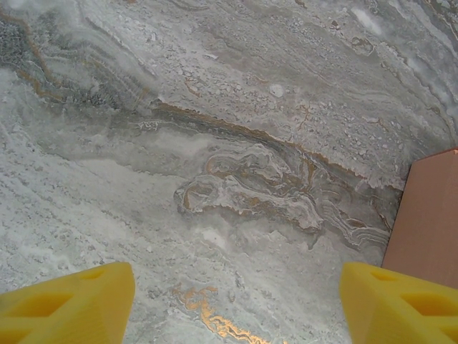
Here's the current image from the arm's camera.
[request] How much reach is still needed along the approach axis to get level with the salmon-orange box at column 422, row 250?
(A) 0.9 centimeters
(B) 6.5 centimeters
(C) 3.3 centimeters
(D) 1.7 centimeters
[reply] B
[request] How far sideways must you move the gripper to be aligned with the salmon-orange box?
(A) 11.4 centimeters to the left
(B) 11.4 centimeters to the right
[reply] B
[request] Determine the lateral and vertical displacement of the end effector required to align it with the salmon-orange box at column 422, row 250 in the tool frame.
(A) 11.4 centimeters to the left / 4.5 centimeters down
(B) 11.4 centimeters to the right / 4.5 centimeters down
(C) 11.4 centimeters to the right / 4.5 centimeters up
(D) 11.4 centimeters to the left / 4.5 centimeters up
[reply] B
